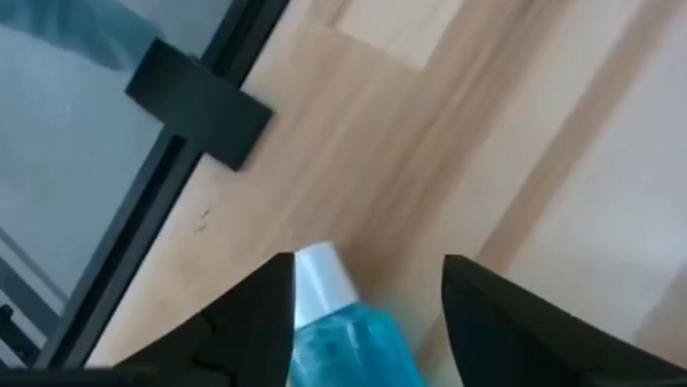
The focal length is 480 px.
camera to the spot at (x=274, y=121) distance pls 162 mm
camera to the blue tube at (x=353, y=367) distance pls 124 mm
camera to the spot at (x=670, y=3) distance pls 131 mm
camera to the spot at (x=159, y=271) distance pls 170 mm
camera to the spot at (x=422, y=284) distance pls 143 mm
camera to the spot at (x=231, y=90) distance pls 160 mm
